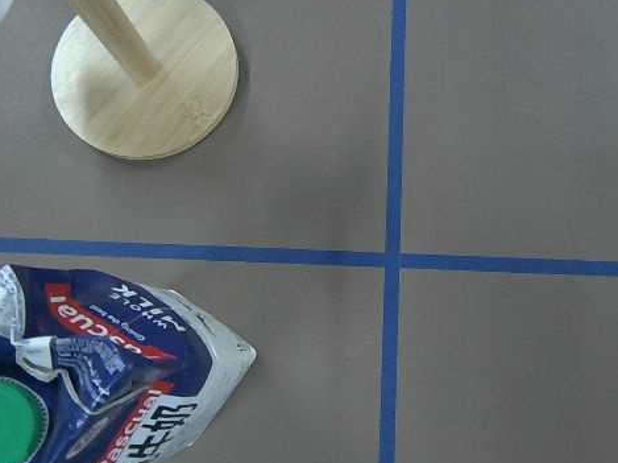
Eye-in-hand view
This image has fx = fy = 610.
the spot at 44,455 or the spot at 399,145 farther away:
the spot at 399,145
the spot at 100,282 or the spot at 21,195 farther away:
the spot at 21,195
camera range to the spot at 455,115:
42.0cm
the spot at 32,13 distance from viewpoint:
45.5cm
the spot at 376,153 distance from viewpoint:
42.0cm
the spot at 44,455 / the spot at 455,115 distance:
32.2cm
